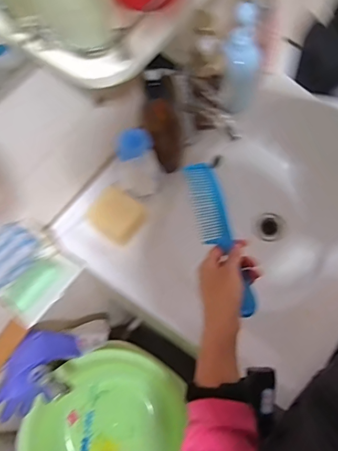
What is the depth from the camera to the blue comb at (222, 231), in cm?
54.3
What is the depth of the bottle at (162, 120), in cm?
65.7
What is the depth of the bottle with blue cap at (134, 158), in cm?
64.7
